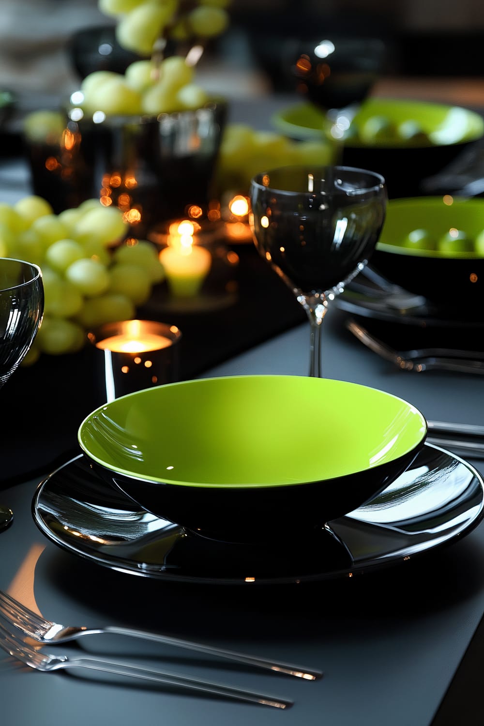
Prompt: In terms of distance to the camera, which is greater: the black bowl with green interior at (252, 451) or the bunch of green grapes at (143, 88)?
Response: I think the bunch of green grapes.

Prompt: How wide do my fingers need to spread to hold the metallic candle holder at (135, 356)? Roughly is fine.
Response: Maybe 6cm.

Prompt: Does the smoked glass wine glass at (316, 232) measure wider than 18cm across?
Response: no

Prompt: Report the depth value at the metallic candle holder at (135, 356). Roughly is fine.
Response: Approximately 101cm.

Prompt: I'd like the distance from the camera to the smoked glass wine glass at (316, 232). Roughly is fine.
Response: 99cm from the camera.

